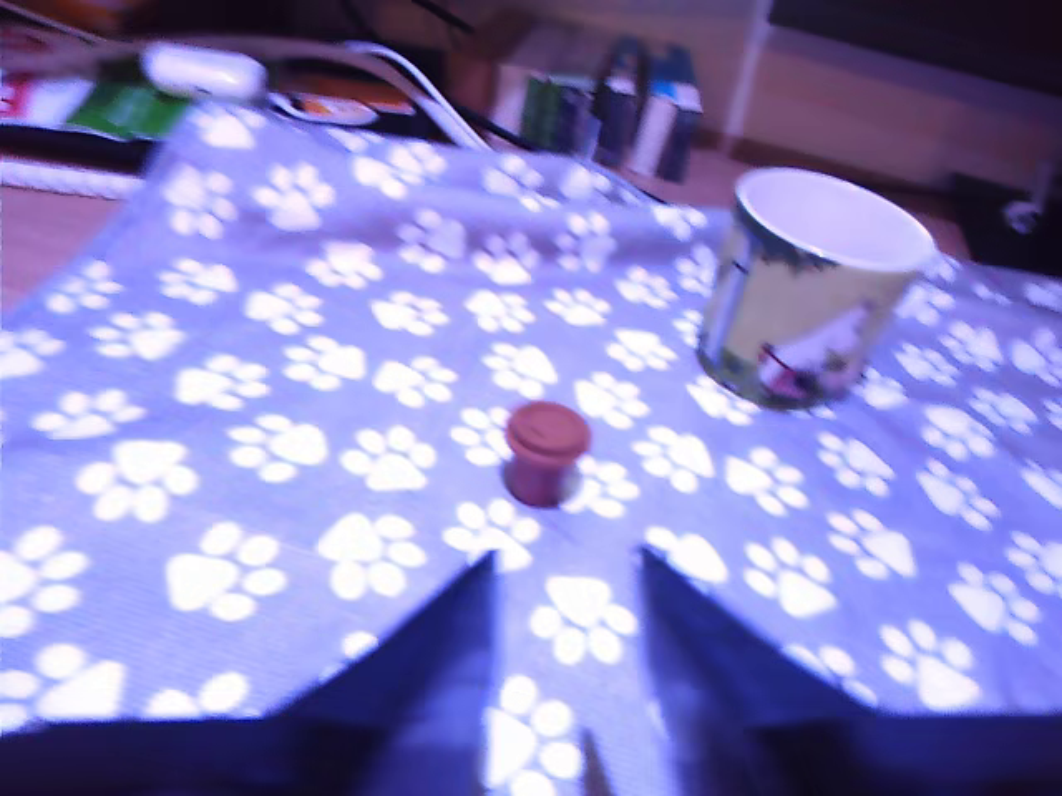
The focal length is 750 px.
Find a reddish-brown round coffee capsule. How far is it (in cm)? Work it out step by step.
Location: (548, 435)
Edges: (520, 499), (561, 405)
Size in the image = sqrt((561 - 520)**2 + (499 - 405)**2) = 103 px
Actual size ~ 3.7 cm
Distance = focal length * actual size / size in the image = 750 * 3.7 / 103 = 26.9 cm
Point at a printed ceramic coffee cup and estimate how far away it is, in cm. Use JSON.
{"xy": [820, 257], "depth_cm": 28.8}
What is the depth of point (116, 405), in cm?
27.0
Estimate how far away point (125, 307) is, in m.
0.312
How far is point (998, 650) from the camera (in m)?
0.254
